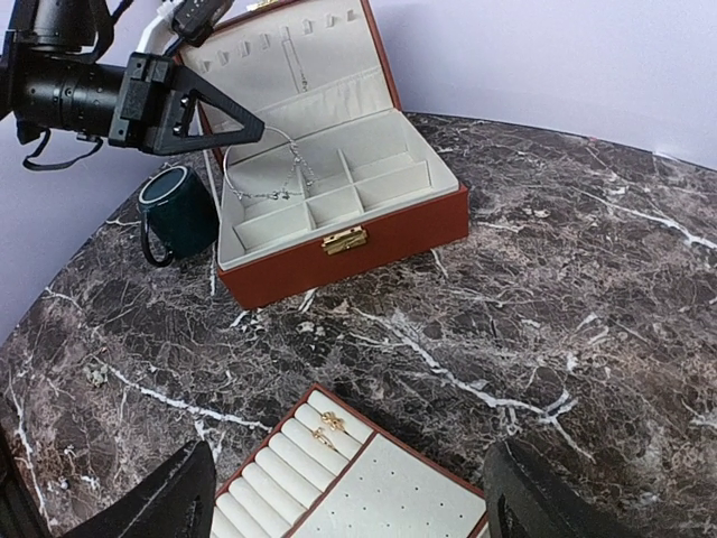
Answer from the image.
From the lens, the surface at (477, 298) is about 312 mm away.
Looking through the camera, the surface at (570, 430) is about 220 mm away.
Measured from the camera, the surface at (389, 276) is 351 mm away.
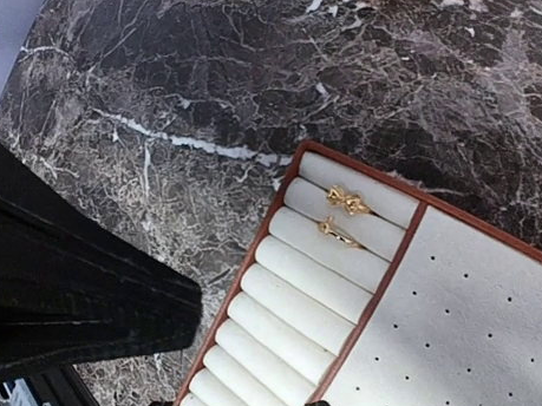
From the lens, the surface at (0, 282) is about 64 mm away.
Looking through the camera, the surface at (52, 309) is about 73 mm away.
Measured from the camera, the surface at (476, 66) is 162 mm away.
